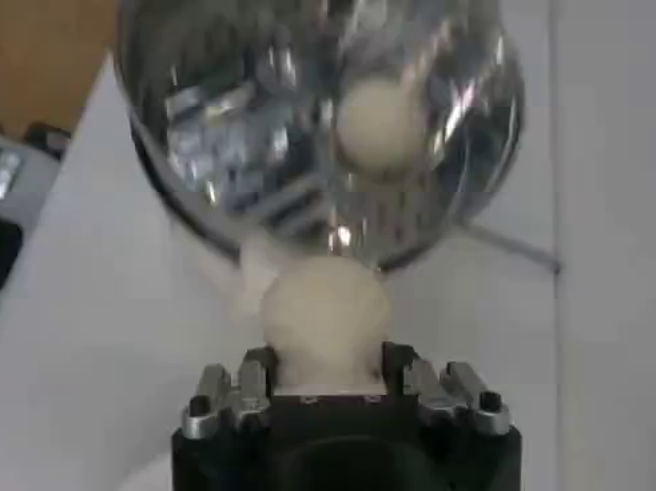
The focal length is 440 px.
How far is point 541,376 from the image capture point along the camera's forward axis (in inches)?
19.19

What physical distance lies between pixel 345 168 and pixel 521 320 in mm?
297

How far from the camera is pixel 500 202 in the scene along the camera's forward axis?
22.08 inches

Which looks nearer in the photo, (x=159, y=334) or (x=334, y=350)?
(x=334, y=350)

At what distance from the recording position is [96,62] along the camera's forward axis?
1285 mm

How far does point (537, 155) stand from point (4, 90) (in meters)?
1.375

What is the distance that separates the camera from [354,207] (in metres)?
0.349

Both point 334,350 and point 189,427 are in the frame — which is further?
point 334,350

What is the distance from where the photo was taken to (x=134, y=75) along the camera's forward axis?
0.994 feet

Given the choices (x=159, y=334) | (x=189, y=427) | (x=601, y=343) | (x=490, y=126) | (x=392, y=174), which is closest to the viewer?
(x=189, y=427)

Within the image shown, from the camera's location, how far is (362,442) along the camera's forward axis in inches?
4.20

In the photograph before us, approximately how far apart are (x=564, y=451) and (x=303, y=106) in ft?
1.444

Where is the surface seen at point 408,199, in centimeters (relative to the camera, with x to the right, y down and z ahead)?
(6.5, -3.8, 36.1)

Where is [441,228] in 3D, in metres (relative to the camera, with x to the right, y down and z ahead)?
(0.074, -0.011, 0.288)

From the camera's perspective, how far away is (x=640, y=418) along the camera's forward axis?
0.495 meters

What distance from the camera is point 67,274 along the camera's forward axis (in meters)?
0.425

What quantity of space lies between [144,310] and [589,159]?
0.606 m

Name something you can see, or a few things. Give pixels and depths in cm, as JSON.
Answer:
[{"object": "held bun", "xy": [323, 314], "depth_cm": 18.3}, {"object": "steamer", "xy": [213, 160], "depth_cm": 33.3}]
